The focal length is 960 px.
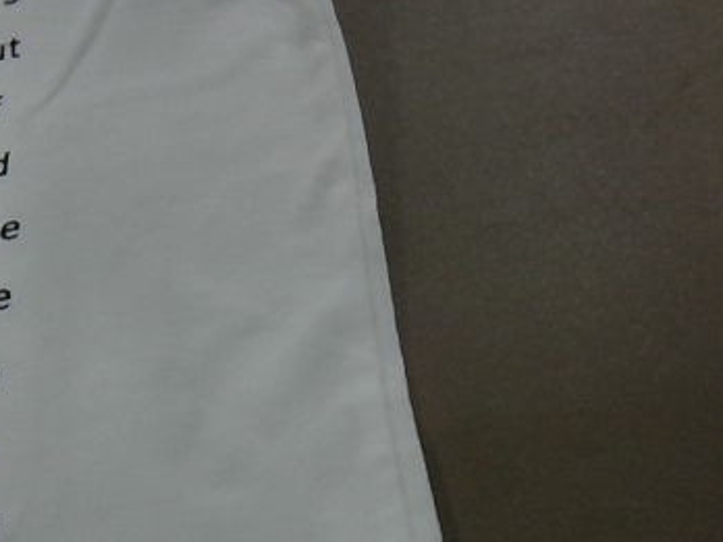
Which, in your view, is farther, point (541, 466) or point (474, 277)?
point (474, 277)

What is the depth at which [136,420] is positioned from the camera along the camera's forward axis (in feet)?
0.786

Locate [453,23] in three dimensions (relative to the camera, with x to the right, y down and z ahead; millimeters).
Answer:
(28, -73, 292)

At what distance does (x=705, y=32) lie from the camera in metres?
0.278

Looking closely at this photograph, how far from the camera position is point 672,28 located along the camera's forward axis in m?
0.280

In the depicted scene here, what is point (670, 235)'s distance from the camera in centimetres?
24.7

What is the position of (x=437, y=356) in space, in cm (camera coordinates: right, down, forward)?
(1.9, 2.1, 23.9)

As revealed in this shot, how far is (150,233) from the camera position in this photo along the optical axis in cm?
26.8

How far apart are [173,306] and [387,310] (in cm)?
5.7

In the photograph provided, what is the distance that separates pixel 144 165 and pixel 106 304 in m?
0.045

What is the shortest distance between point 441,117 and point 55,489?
0.144 metres

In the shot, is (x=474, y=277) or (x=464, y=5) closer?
(x=474, y=277)

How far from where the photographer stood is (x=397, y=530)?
0.706ft

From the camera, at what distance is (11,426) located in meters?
0.243

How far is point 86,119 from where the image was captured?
0.955 ft

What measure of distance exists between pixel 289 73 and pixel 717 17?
0.124 meters

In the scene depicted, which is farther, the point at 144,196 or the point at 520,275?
the point at 144,196

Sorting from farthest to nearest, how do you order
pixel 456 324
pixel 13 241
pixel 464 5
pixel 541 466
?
pixel 464 5, pixel 13 241, pixel 456 324, pixel 541 466

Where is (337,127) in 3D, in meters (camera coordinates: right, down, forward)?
(-0.007, -0.040, 0.276)

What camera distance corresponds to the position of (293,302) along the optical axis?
25.0 centimetres

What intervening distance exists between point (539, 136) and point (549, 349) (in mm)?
65

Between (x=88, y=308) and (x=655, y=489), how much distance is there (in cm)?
15.2

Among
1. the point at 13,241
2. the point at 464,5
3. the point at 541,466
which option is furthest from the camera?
the point at 464,5
